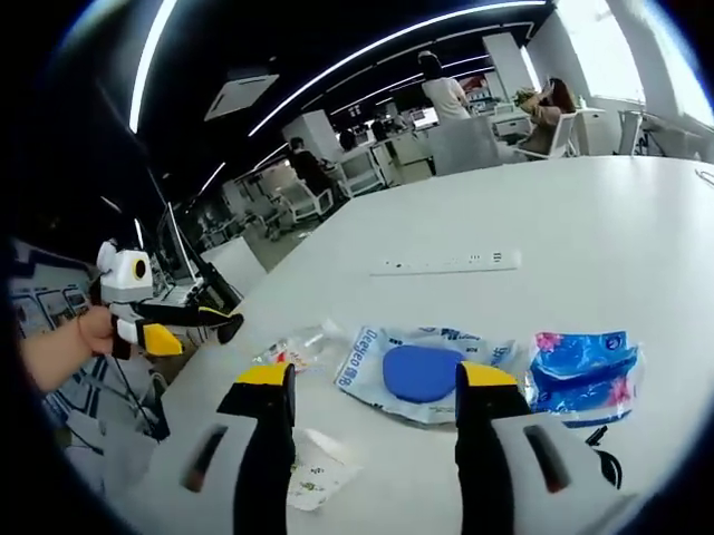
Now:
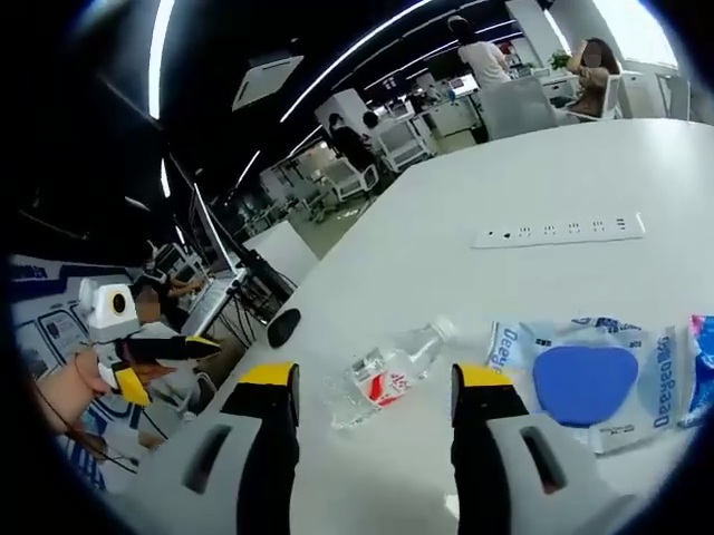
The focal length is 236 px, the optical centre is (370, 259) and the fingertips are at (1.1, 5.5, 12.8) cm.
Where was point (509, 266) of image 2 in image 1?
[393, 289]
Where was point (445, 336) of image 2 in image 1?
[329, 333]
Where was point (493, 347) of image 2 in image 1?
[356, 340]
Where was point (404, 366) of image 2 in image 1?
[300, 348]
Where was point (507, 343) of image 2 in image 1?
[367, 339]
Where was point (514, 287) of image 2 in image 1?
[390, 303]
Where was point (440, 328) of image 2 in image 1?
[327, 327]
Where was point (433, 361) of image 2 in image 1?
[322, 351]
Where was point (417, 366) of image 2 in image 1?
[310, 350]
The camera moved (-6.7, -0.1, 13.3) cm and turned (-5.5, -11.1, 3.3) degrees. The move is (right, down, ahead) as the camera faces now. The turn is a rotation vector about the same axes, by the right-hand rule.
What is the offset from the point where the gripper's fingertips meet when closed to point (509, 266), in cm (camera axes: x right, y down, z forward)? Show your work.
Match in image 1: (393, 289)
Lens distortion: too large to triangulate
Depth ≈ 28.3 cm
Right of the camera ≈ 19.0 cm
Down from the camera ≈ 1.1 cm
Offset = (right, down, depth) - fingertips = (19.0, 1.1, 28.3) - (1.1, 5.5, 12.8) = (17.9, -4.4, 15.5) cm
Is that point where the fingertips would close? no
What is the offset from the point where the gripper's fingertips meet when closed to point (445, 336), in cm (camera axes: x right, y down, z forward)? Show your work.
Match in image 1: (329, 333)
Lens distortion: too large to triangulate
Depth ≈ 22.6 cm
Right of the camera ≈ 7.8 cm
Down from the camera ≈ 7.9 cm
Offset = (right, down, depth) - fingertips = (7.8, 7.9, 22.6) - (1.1, 5.5, 12.8) = (6.7, 2.4, 9.8) cm
Is that point where the fingertips would close? no
